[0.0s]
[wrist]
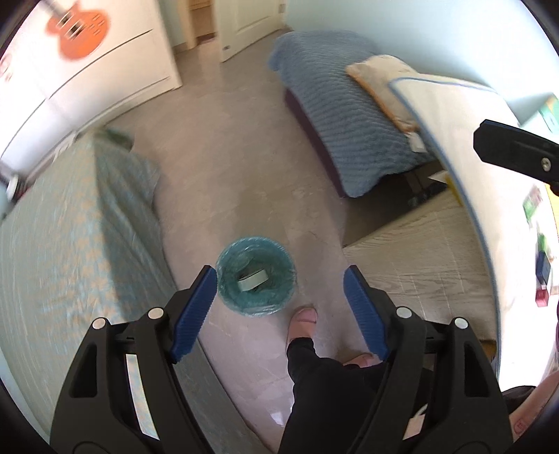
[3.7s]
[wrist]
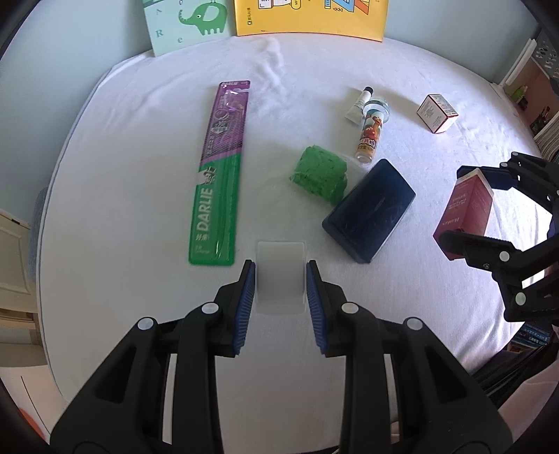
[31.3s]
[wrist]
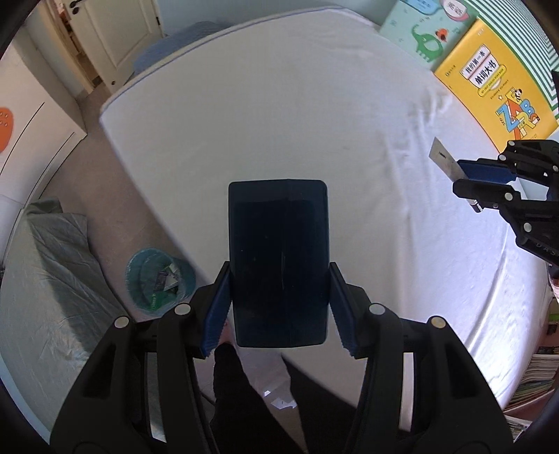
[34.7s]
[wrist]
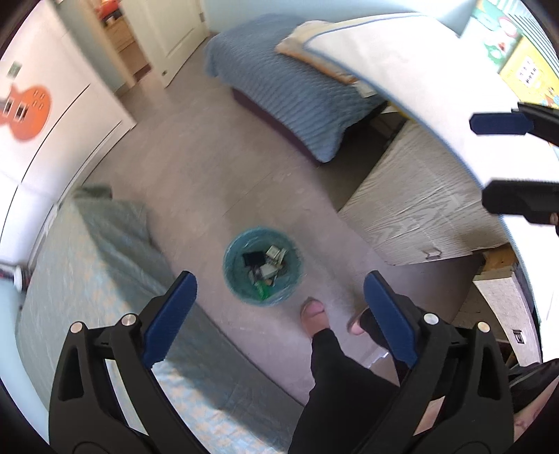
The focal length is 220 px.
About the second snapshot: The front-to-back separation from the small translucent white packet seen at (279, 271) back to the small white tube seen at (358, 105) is 104 millimetres.
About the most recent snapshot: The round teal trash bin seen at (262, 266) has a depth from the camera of 802 millimetres.
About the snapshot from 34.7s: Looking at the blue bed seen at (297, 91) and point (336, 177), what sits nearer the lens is the blue bed seen at (297, 91).
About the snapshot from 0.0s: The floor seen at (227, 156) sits 994 millimetres from the camera.
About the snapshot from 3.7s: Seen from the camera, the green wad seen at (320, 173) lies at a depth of 188 millimetres.
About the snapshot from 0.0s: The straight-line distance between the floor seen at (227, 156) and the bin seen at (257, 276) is 579 millimetres.
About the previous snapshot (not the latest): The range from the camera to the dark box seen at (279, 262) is 100 millimetres.
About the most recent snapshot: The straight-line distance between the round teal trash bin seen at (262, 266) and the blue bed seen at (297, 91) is 631 millimetres.
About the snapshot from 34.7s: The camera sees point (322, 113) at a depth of 592 millimetres.
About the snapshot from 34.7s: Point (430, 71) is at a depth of 211 millimetres.
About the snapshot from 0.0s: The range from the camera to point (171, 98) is 1085 millimetres.
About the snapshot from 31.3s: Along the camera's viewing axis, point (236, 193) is 102 millimetres out.
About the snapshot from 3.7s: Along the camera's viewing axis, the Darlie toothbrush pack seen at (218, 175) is 201 millimetres out.
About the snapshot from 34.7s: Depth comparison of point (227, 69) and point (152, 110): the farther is point (152, 110).
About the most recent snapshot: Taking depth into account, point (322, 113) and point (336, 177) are 413 millimetres apart.
